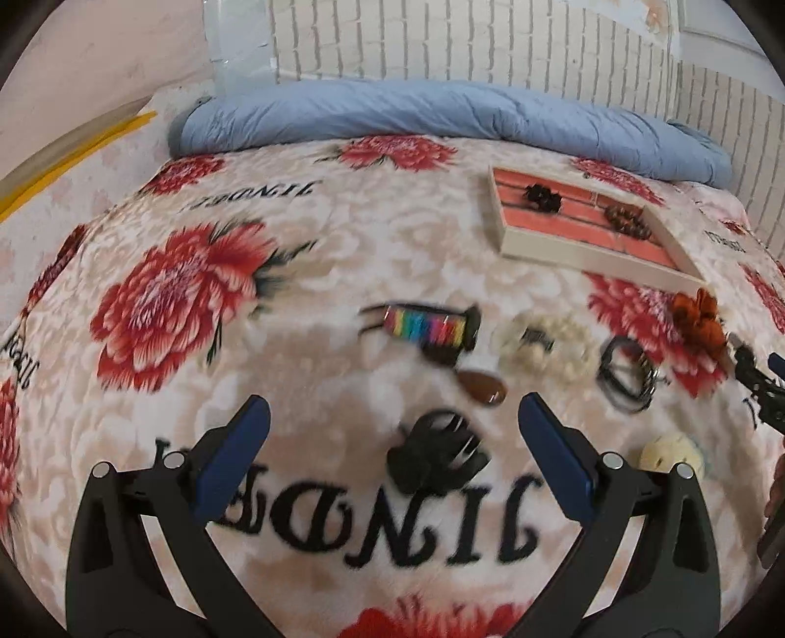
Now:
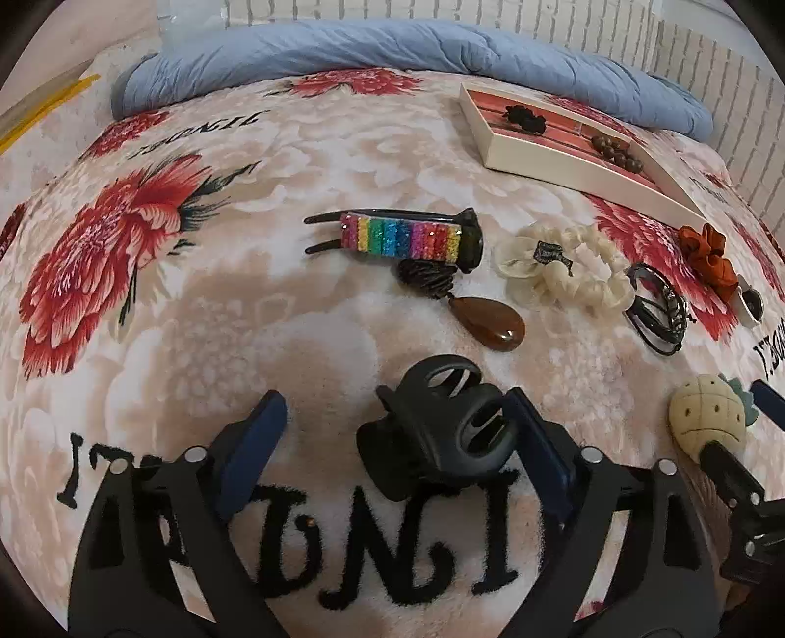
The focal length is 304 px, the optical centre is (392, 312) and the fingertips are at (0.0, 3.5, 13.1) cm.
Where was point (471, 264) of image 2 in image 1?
[470, 348]
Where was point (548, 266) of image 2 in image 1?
[528, 348]
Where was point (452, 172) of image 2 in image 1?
[470, 264]
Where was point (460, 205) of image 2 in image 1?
[472, 296]
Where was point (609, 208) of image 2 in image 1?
[606, 284]
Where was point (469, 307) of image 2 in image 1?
[467, 377]
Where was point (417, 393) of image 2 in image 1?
[424, 431]
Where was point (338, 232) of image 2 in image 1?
[381, 319]
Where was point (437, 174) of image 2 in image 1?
[458, 267]
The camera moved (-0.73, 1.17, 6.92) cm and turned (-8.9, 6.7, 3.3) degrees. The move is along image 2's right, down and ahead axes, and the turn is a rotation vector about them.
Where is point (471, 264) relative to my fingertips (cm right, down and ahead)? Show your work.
In image 1: (470, 348)
Lens distortion: small
Corrected for the turn = (470, 348) rotated by (8.9, -6.7, -3.3) degrees = (433, 297)
Disparity in x = 433 - 471 = -38 px
Pixels from centre = 433 - 392 = 41 px
Depth = (focal length * move right - pixels from centre * move ahead) / disparity = (304 * (-0.73) - 41 * 6.92) / (-38) = (-221.92 - 283.72) / (-38) = -505.64 / (-38) = 13.3 cm
Right of the camera: about 3.6 cm
Down from the camera: about -2.2 cm
From the fingertips = (right, down, depth) - fingertips = (3.6, -2.2, 13.3) - (0.0, 3.5, 13.1) = (3.6, -5.7, 0.2) cm
Would the fingertips close on that exact spot? no
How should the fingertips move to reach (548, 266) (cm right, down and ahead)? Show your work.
In image 1: (528, 348)
Lens distortion: noticeable, but triangulation still works here
Corrected for the turn = (528, 348) rotated by (8.9, -6.7, -3.3) degrees = (487, 294)
Disparity in x = 487 - 548 = -61 px
Pixels from centre = 487 - 392 = 95 px
Depth = (focal length * move right - pixels from centre * move ahead) / disparity = (304 * (-0.73) - 95 * 6.92) / (-61) = (-221.92 - 657.4) / (-61) = -879.32 / (-61) = 14.4 cm
Right of the camera: about 8.2 cm
Down from the camera: about -2.5 cm
From the fingertips = (right, down, depth) - fingertips = (8.2, -2.5, 14.4) - (0.0, 3.5, 13.1) = (8.2, -6.0, 1.3) cm
Would the fingertips close on that exact spot? no
